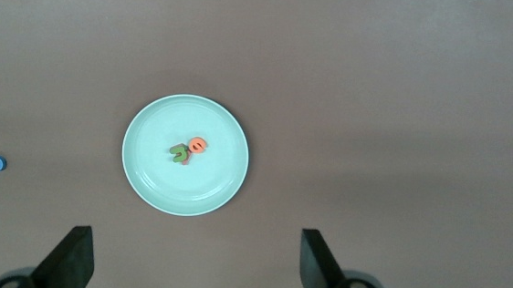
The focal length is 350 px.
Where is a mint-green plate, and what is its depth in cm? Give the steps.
Location: (193, 189)
Endpoints: (122, 155), (247, 155)
Span in pixels = 247 - 122 = 125 px
Actual span ~ 19.8 cm
Distance from the camera = focal length * actual span / span in pixels = 350 * 19.8 / 125 = 55.4 cm
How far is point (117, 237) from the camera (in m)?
0.61
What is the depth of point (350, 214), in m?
0.58
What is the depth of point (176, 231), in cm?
60.4
